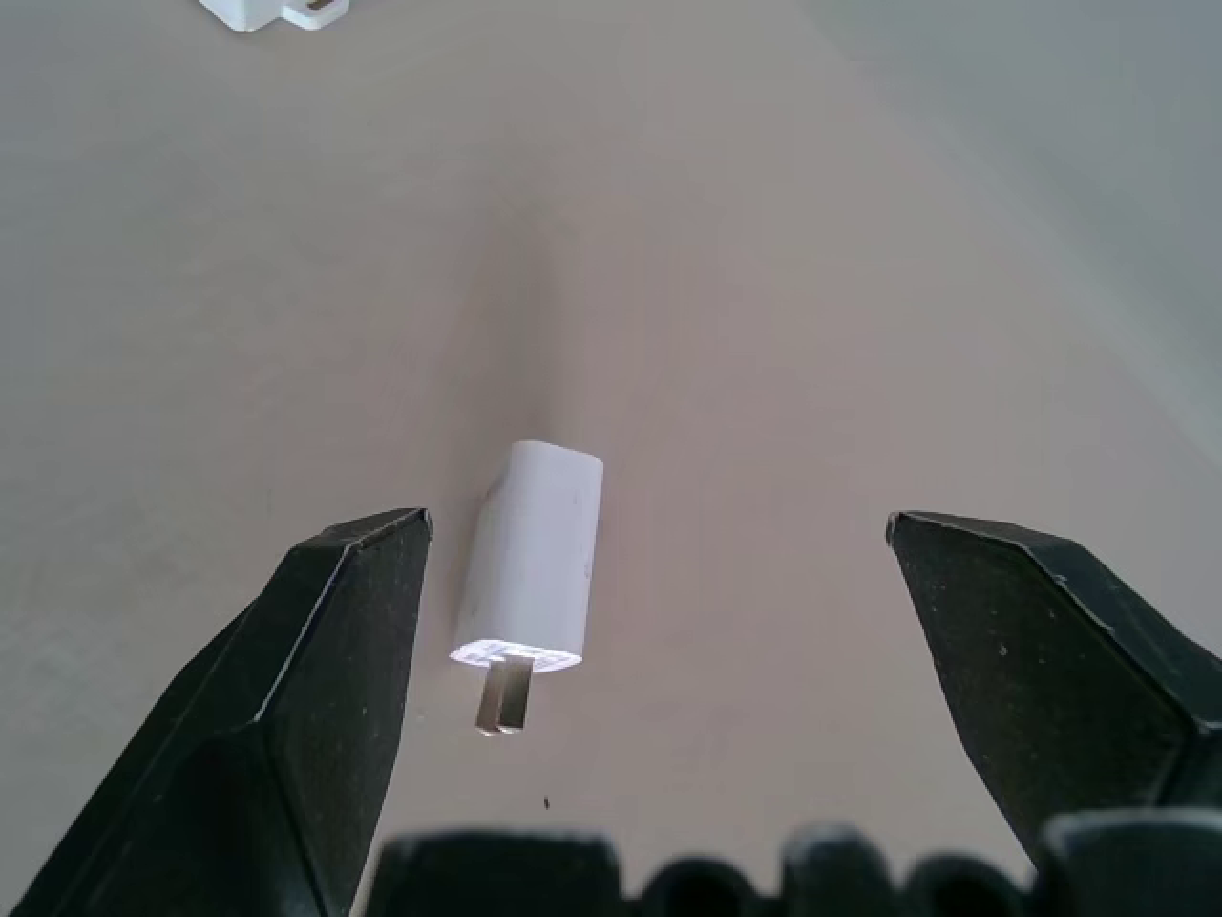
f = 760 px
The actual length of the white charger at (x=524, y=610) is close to 5.9 centimetres.
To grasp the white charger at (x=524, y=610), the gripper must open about 2.6 centimetres.
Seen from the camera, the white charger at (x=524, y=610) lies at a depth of 14.6 centimetres.
